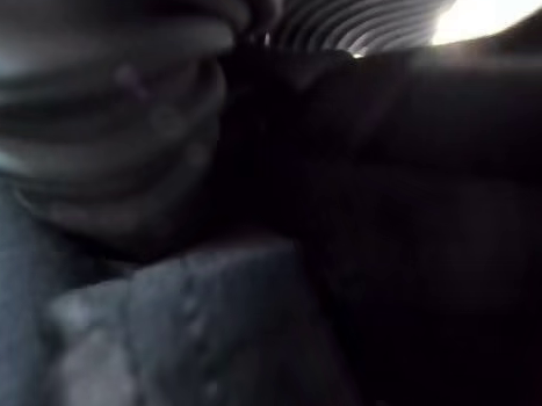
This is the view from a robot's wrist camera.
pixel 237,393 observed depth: 5 centimeters
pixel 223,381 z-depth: 5 centimeters
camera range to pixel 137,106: 6 centimeters
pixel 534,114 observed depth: 6 centimeters
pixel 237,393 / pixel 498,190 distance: 5 centimeters
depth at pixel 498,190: 6 centimeters
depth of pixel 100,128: 6 centimeters
